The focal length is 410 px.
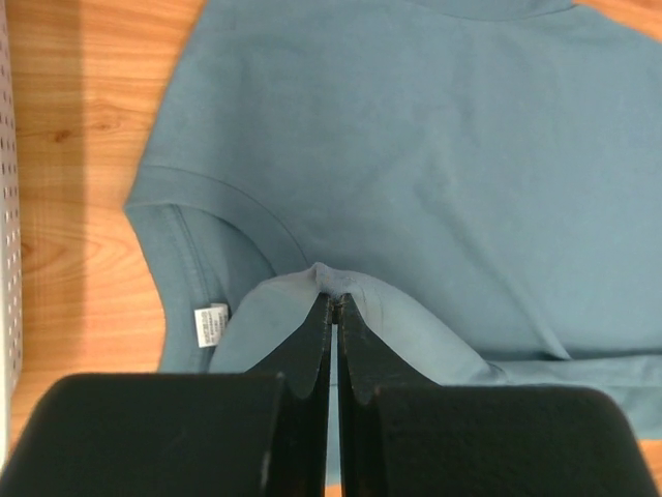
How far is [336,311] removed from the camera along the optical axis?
127mm

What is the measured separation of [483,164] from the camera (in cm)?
30.8

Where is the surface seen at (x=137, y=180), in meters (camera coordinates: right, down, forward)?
(-0.119, -0.042, 0.237)

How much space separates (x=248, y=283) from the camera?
268 mm

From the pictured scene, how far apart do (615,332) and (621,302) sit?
30mm

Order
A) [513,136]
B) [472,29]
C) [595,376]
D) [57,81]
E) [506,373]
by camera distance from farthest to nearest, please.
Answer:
[595,376] > [506,373] > [513,136] > [472,29] > [57,81]

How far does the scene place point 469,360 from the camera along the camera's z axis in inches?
11.99

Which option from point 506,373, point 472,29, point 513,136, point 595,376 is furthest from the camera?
point 595,376

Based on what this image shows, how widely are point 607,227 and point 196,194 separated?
0.347 metres

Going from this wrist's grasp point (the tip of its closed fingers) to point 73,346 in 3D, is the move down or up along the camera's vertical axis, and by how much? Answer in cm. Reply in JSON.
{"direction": "down", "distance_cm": 3.7}

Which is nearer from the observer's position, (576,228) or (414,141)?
(414,141)

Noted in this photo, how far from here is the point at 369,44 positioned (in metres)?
0.267

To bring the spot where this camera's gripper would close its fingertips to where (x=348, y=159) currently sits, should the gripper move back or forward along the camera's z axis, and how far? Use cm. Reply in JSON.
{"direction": "forward", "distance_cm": 12.7}

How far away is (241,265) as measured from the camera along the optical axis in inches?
10.43

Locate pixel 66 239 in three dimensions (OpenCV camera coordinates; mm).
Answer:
(-157, -7, 231)

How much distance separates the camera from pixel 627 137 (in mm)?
347

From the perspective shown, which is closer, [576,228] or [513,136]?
[513,136]

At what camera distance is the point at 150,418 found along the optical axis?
31 mm

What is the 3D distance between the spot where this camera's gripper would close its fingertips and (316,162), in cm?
14.5

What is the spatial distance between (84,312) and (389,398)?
26.1 centimetres

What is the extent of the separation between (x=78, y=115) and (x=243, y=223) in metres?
0.109

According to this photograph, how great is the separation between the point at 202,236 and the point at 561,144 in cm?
28.9

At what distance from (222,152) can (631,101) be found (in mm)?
343

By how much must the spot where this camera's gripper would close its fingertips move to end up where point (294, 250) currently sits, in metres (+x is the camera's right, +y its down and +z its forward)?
(-0.029, -0.021, 0.125)

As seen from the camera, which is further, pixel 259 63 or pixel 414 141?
pixel 414 141

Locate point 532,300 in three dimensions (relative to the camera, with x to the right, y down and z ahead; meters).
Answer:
(0.167, 0.042, 0.345)

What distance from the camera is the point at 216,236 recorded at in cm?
25.7
